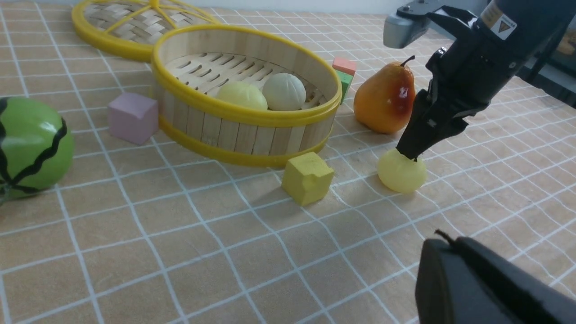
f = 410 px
Q1. width of the purple block at (132, 109) in cm? Return JSON.
A1. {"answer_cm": 5.0}

Q2. width of the yellow block at (308, 174) in cm? Return JSON.
A2. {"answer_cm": 5.3}

Q3. Estimate how far the watermelon ball at (37, 141) lies from the yellow block at (308, 174) in the physical scene. [cm] Return JSON.
A3. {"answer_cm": 22.1}

Q4. Which of the two, the yellow block at (308, 174) or the watermelon ball, is further from the camera? Return JSON.
A4. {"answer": "yellow block"}

